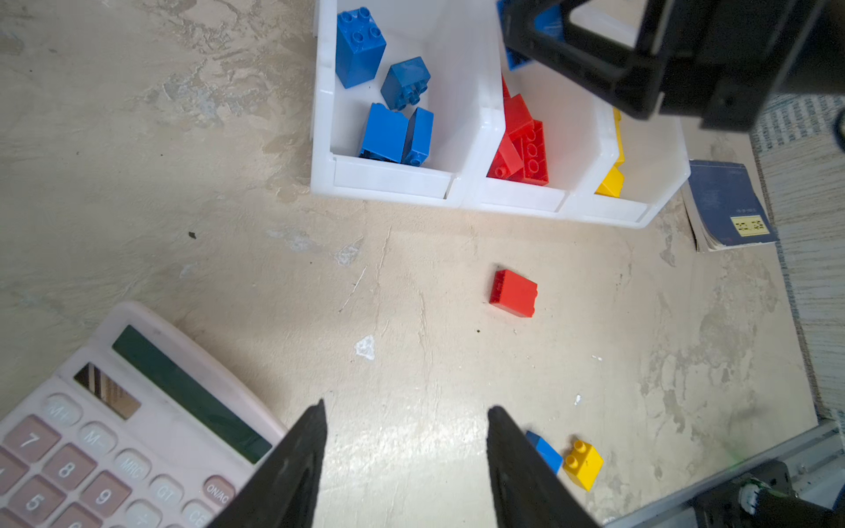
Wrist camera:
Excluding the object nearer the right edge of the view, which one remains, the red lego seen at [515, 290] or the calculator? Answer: the calculator
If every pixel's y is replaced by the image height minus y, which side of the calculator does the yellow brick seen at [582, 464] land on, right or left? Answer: right
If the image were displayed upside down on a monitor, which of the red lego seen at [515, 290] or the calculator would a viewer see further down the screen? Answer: the red lego
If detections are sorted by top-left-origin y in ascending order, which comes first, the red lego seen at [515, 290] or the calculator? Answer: the red lego
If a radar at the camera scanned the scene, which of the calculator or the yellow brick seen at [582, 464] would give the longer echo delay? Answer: the yellow brick
